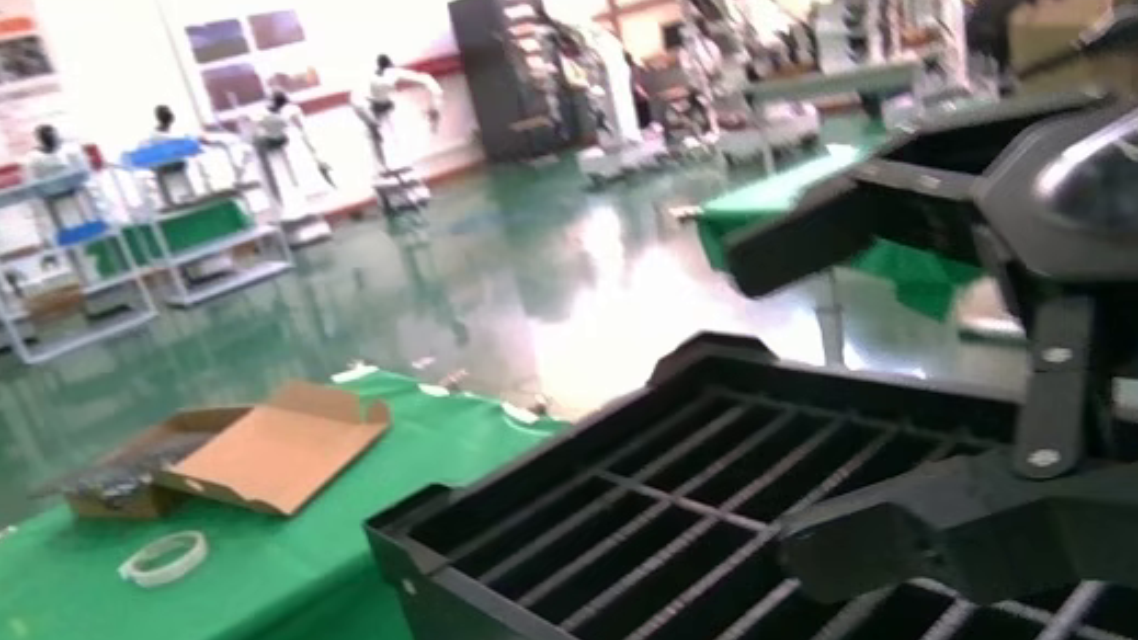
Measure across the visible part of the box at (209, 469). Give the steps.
Real size ≈ 43.4 cm
Opposite edges: (71, 507), (388, 421)
Size in pixels = √((388 − 71)² + (507 − 421)²) = 328 px
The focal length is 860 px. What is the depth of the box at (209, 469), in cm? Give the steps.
Distance from the camera = focal length × real size ÷ size in pixels = 860 × 43.4 ÷ 328 = 113.8 cm
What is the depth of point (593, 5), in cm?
720.3
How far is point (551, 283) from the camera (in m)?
4.406
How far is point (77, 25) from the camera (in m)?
6.423
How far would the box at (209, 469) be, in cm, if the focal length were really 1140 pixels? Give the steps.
Distance from the camera = focal length × real size ÷ size in pixels = 1140 × 43.4 ÷ 328 = 150.8 cm
